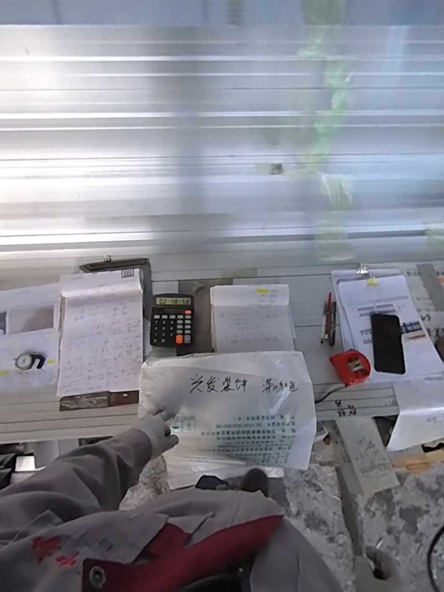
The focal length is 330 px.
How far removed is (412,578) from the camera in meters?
1.190

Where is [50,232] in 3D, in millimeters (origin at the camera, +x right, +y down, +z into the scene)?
(-532, -196, 1033)

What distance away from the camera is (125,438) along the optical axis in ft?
2.057

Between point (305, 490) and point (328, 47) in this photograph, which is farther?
point (305, 490)

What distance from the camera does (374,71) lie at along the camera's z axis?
39.36 inches

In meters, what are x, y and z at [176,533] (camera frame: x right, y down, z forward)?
(-0.040, 0.208, 0.292)

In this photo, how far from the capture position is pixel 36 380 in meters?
0.841

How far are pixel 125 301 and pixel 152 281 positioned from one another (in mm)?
97

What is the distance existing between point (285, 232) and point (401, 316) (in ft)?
1.392

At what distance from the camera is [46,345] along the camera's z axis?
881 mm

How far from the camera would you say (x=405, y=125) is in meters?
1.170

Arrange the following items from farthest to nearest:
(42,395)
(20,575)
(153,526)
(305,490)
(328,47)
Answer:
(305,490) > (328,47) > (42,395) > (153,526) > (20,575)

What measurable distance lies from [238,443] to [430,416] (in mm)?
501

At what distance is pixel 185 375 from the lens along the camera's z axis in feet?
2.764

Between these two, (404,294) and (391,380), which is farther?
(404,294)

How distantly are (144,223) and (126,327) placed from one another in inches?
13.80

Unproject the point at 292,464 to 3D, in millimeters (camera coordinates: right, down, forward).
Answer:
(195, 464, 917)

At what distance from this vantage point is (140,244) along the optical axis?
104.5 cm

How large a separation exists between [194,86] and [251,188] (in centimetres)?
41.7

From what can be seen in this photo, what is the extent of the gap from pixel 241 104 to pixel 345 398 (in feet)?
3.341

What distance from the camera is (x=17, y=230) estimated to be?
1.007m

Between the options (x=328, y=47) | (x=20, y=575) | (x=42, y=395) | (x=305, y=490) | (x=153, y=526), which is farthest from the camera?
(x=305, y=490)

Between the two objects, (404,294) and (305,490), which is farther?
(305,490)
